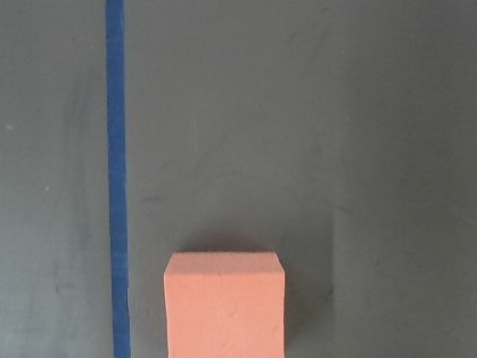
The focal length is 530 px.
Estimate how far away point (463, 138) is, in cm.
29.7
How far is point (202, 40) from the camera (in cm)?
28.8
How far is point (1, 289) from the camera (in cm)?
30.6
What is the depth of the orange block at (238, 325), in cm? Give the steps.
True span ≈ 5.4 cm
Endpoints: (168, 326), (283, 325)
Span in pixels = sqrt((283 - 168)^2 + (326 - 325)^2) = 115 px
Distance = focal length * true span / span in pixels = 530 * 5.4 / 115 = 24.9 cm
